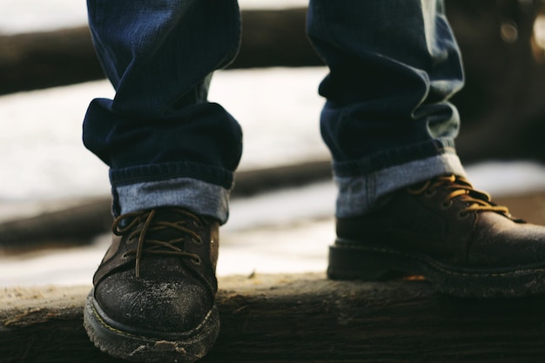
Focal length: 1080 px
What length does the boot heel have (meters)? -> around 0.09 metres
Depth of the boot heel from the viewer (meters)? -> around 1.39 metres
